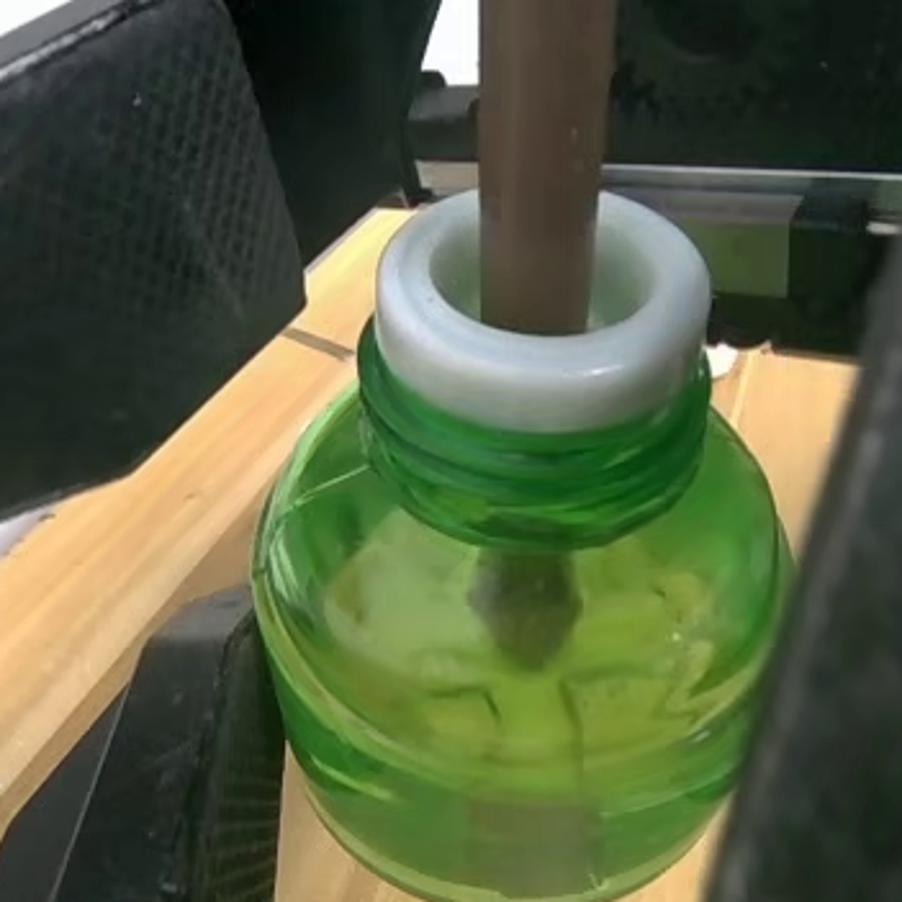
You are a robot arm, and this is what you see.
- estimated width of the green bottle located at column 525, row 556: 0.038 metres.
